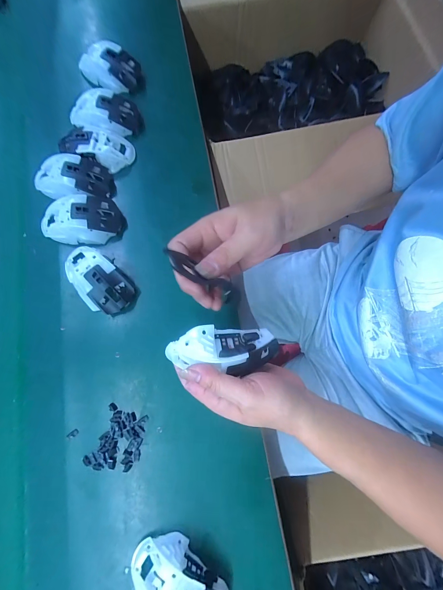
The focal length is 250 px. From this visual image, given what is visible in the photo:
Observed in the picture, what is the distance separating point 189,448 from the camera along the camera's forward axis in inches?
12.74

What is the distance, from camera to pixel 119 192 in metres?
0.414

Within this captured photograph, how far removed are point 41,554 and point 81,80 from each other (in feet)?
2.437

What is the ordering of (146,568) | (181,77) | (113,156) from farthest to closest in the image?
1. (181,77)
2. (113,156)
3. (146,568)

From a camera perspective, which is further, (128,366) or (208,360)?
(128,366)

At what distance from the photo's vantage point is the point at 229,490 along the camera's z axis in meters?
0.318

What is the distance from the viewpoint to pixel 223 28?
2.151 ft

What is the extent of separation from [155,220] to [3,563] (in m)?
0.473

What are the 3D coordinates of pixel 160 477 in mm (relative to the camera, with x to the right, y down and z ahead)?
(-77, 230, 316)

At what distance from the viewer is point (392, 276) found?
32.2 cm

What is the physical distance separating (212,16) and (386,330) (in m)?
0.808

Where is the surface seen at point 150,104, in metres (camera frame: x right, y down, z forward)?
(-0.127, -0.345, 0.453)

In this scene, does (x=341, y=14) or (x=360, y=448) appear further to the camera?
(x=341, y=14)

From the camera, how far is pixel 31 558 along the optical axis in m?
0.293

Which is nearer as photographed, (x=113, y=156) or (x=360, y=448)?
(x=360, y=448)

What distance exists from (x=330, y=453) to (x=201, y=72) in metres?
0.813

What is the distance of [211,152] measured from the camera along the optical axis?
475 mm

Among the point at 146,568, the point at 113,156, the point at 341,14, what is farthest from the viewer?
the point at 341,14

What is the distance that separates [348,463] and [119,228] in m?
0.421

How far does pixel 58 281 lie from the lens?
1.231 ft

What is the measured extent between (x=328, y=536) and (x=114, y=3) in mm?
1116

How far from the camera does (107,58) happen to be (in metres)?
0.446

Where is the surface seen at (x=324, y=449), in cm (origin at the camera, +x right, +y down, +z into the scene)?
(10.2, 15.3, 24.8)
